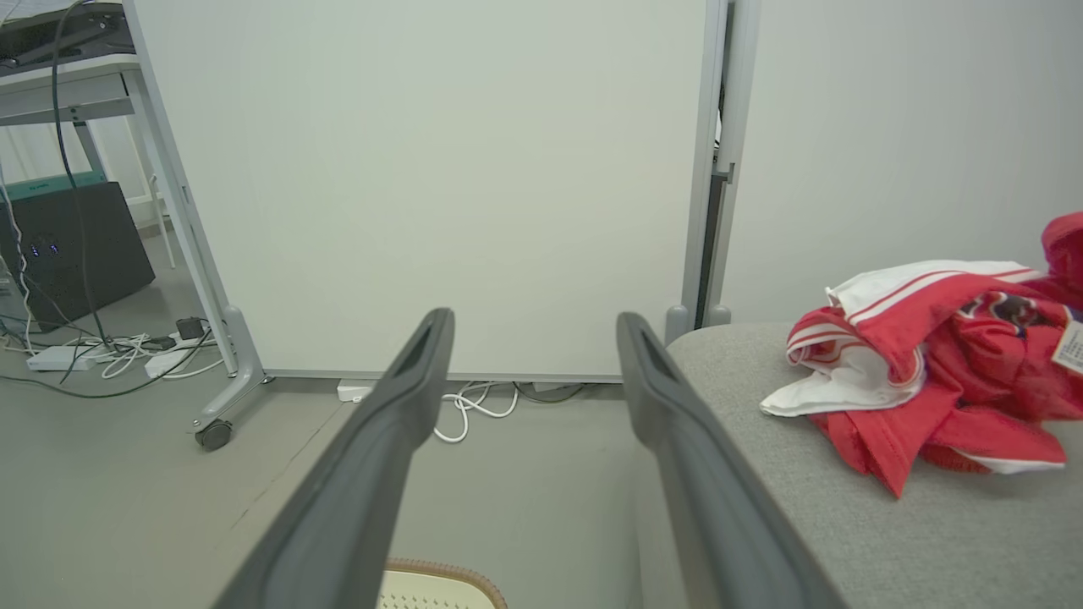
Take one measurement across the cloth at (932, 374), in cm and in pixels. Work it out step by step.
True size: about 13.4 cm
Edges: (914, 265), (949, 467)
Apparent size = sqrt((949 - 914)^2 + (467 - 265)^2) = 205 px
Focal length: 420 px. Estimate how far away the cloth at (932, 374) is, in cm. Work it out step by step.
Depth = focal length * true size / apparent size = 420 * 13.4 / 205 = 27.5 cm
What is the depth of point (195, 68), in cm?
70.4
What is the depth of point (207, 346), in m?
1.243
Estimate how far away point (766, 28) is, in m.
0.587
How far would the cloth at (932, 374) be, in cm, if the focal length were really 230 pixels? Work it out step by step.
Depth = focal length * true size / apparent size = 230 * 13.4 / 205 = 15.0 cm
